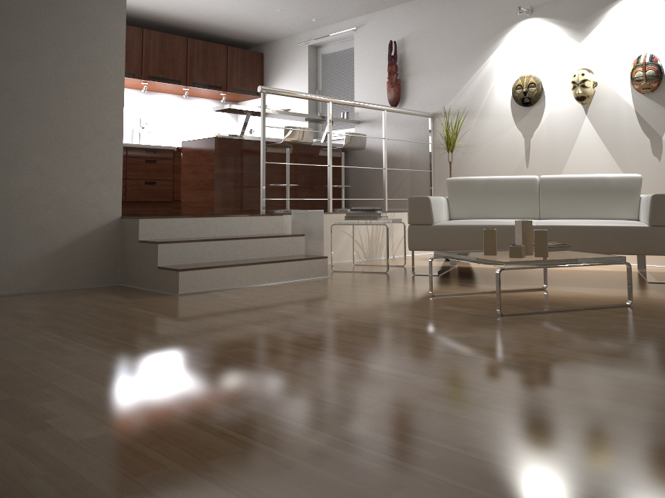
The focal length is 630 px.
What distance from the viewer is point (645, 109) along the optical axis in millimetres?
5093

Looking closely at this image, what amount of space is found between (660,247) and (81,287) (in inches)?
145

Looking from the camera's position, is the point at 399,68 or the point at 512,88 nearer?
the point at 512,88

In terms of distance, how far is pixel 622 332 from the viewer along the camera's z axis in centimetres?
262

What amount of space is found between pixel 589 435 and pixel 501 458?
262 mm

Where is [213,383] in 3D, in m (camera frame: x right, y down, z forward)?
(-0.35, 0.39, 1.95)

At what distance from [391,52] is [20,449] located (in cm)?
618

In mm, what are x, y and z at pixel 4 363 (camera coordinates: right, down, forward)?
(-1097, 375, 2222)

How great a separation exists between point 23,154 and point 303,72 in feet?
16.0

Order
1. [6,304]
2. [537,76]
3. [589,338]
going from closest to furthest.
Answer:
1. [589,338]
2. [6,304]
3. [537,76]

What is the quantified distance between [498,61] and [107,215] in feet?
13.0

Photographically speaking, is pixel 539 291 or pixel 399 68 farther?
pixel 399 68

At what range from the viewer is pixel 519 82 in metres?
5.85

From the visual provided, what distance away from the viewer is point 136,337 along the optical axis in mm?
2617

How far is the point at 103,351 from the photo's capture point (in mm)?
2386

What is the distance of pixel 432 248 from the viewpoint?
4.51 metres

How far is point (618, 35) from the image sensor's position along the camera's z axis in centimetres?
519

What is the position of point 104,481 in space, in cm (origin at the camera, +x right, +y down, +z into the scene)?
(-44, 44, 130)

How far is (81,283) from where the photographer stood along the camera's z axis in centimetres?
415

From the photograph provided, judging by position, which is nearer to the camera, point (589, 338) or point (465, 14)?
point (589, 338)

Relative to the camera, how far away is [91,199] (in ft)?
13.6

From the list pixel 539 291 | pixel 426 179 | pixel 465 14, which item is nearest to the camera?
pixel 539 291

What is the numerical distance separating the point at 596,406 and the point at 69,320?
2303mm
